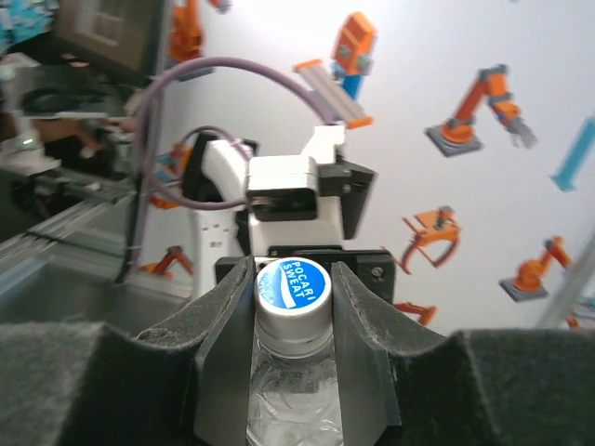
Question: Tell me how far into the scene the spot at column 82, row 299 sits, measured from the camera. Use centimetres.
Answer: 75.6 cm.

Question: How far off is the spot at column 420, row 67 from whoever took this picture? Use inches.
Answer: 28.2 in.

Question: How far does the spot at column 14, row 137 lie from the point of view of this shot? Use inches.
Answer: 44.1 in.

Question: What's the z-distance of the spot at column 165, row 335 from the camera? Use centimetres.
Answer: 7.3 cm.

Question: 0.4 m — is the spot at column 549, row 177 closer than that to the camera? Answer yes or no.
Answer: No.

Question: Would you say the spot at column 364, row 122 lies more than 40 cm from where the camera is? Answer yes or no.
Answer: Yes.

